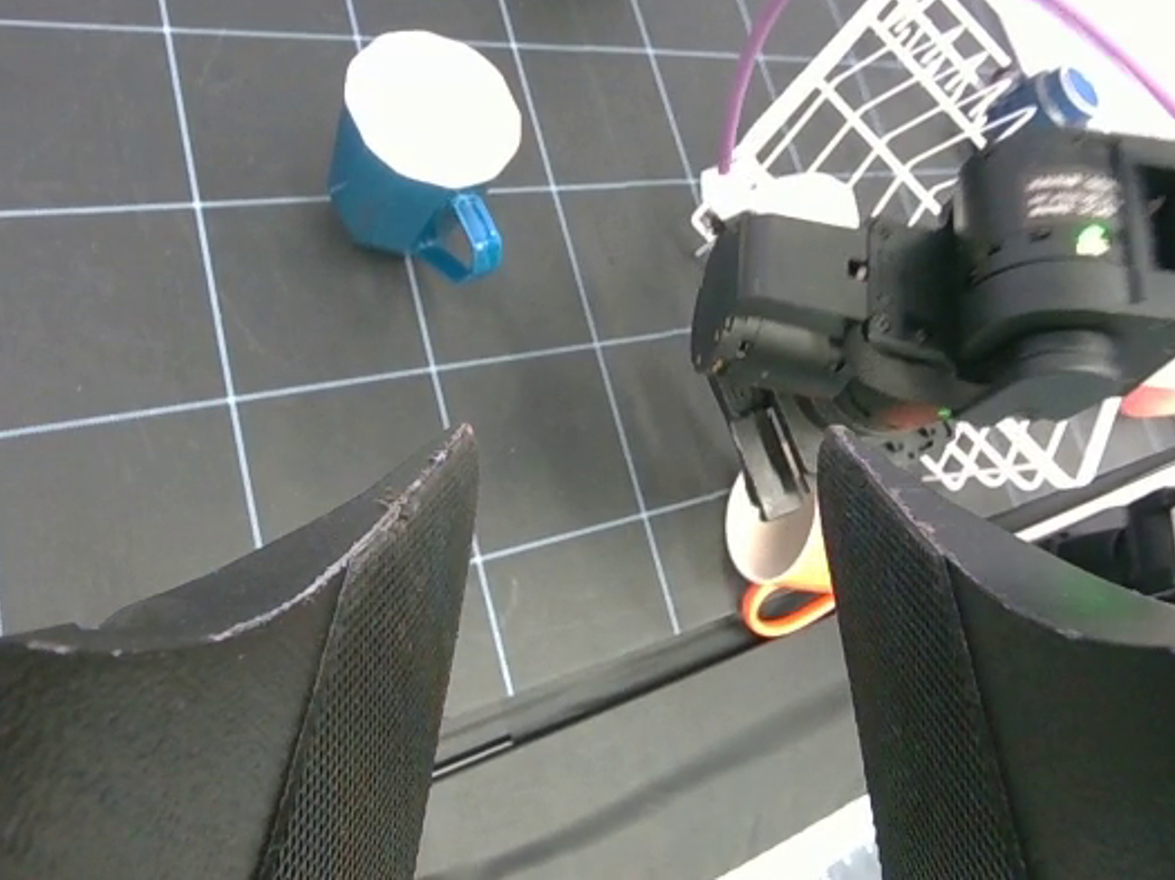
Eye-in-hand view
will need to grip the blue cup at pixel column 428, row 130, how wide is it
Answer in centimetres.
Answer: The physical width of the blue cup at pixel column 428, row 130 comes out to 7.9 centimetres.
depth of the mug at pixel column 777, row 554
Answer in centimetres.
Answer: From the viewpoint of this photo, the mug at pixel column 777, row 554 is 52.7 centimetres away.
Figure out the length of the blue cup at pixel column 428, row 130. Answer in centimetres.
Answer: End to end, the blue cup at pixel column 428, row 130 spans about 11.5 centimetres.
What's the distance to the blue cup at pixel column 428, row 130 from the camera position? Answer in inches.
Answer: In camera coordinates, the blue cup at pixel column 428, row 130 has a depth of 16.2 inches.
